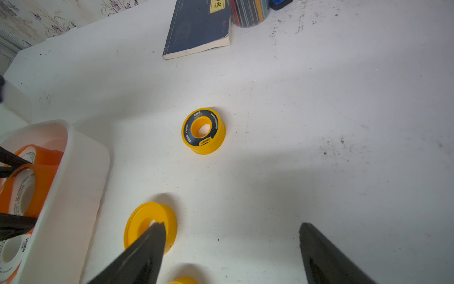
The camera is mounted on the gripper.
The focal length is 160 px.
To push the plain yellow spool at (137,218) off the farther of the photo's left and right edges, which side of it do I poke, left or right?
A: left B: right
A: left
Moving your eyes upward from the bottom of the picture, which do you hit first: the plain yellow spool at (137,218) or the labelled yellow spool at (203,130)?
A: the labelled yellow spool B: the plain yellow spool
B: the plain yellow spool
